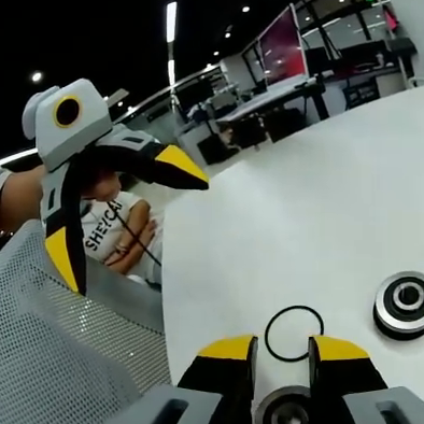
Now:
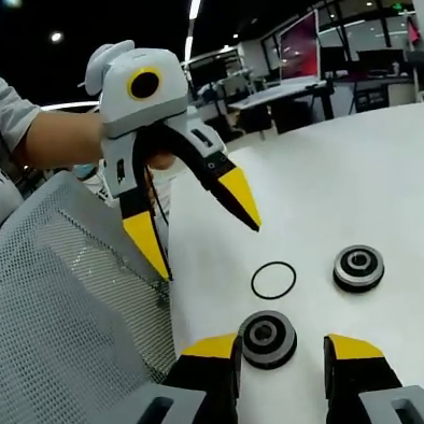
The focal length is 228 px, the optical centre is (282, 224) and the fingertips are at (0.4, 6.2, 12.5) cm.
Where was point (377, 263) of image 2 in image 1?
out of view
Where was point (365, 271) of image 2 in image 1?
[418, 313]
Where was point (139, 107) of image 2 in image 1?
[68, 134]
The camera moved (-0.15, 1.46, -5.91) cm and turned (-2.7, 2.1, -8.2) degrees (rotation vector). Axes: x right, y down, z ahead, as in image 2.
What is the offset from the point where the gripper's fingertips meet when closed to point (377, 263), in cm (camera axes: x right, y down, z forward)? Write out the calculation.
Match in image 1: out of view, so can't triangulate
Estimated depth ≈ 17.1 cm
Right of the camera ≈ 7.7 cm
Down from the camera ≈ 3.1 cm
Offset = (right, down, depth) - fingertips = (7.7, 3.1, 17.1) - (0.4, 6.2, 12.5) = (7.3, -3.1, 4.6) cm
Would the fingertips close on that exact spot? no
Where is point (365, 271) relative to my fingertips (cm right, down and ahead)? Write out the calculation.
Match in image 1: (418, 313)
Lens distortion: too large to triangulate
Estimated depth ≈ 16.8 cm
Right of the camera ≈ 6.5 cm
Down from the camera ≈ 3.7 cm
Offset = (right, down, depth) - fingertips = (6.5, 3.7, 16.8) - (0.4, 6.2, 12.5) = (6.1, -2.5, 4.3) cm
Would the fingertips close on that exact spot? no
